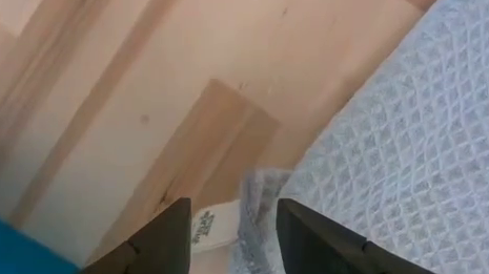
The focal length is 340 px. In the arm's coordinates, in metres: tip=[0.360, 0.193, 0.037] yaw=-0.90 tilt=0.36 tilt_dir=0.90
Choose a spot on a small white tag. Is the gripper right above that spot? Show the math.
Small white tag: pixel (216, 222)
Spot straight below the gripper: (235, 192)
Gap right in the picture: about -0.008 m
Gap up in the picture: about -0.014 m
Picture right, in the arm's axes = (cos(yaw), sin(yaw)) = (cos(-0.90), sin(-0.90)) = (0.622, -0.783)
Picture up, in the arm's axes = (-sin(yaw), cos(yaw)) = (0.783, 0.622)
Move = gap right * picture right + gap up * picture up = -0.008 * (0.622, -0.783) + (-0.014) * (0.783, 0.622) = (-0.016, -0.002) m
Goal = tip + move = (0.360, 0.193) + (-0.016, -0.002) = (0.344, 0.191) m
Length of the move = sqrt((-0.016)^2 + (-0.002)^2) = 0.016 m
Lined up (within 0.02 m)? 0.016 < 0.02, so yes
